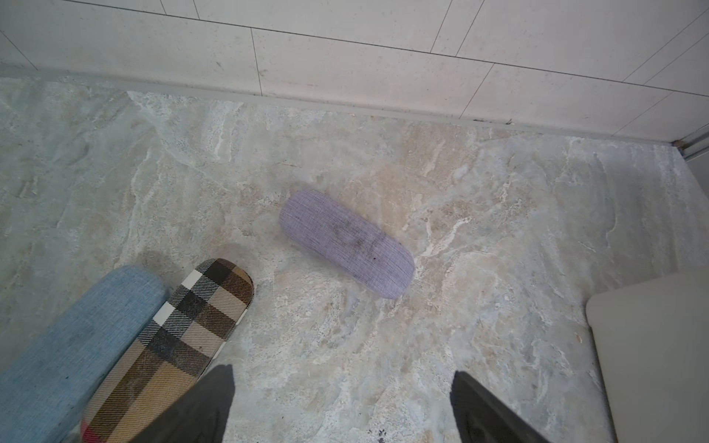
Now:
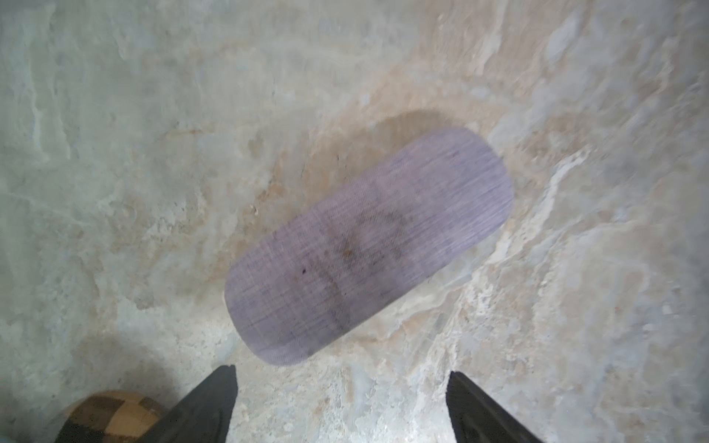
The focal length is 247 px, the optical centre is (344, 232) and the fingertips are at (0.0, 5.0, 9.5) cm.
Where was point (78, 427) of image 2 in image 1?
[210, 275]
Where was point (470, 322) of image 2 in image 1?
[410, 281]
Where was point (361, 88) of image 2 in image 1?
[372, 168]
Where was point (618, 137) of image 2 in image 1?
[484, 216]
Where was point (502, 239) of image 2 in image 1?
[429, 246]
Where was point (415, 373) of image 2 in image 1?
[380, 300]
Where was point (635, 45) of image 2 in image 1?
[491, 182]
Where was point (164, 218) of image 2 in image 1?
[268, 197]
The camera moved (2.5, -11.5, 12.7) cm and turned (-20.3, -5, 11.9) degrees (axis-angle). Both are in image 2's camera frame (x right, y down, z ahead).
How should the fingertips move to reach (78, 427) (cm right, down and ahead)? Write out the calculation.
Match in image 1: (210, 275)
Lens distortion: small
Without the rotation = (210, 275) rotated by (20.3, 5, -11.9) degrees = (241, 210)
Disparity in y = 210 - 427 = -217 px
Pixels from centre = 210 - 232 = -22 px
Depth = (focal length * move down - pixels from centre * move ahead) / disparity = (247 * (-11.5) - (-22) * 12.7) / (-217) = (-2840.5 - (-279.4)) / (-217) = -2561.1 / (-217) = 11.8 cm
Right of the camera ≈ -12.8 cm
Down from the camera ≈ 8.8 cm
Offset = (right, down, depth) - fingertips = (-12.8, 8.8, 11.8) - (0.0, 5.0, 9.5) = (-12.8, 3.8, 2.3) cm
Would the fingertips close on that exact spot? no
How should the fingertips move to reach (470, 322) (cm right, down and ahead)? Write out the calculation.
Match in image 1: (410, 281)
Lens distortion: small
Without the rotation = (410, 281) rotated by (20.3, 5, -11.9) degrees = (434, 176)
Disparity in y = 176 - 322 = -146 px
Pixels from centre = 176 - 232 = -56 px
Depth = (focal length * move down - pixels from centre * move ahead) / disparity = (247 * (-11.5) - (-56) * 12.7) / (-146) = (-2840.5 - (-711.2)) / (-146) = -2129.3 / (-146) = 14.6 cm
Right of the camera ≈ 7.4 cm
Down from the camera ≈ 5.0 cm
Offset = (right, down, depth) - fingertips = (7.4, 5.0, 14.6) - (0.0, 5.0, 9.5) = (7.4, 0.0, 5.1) cm
Would the fingertips close on that exact spot? no
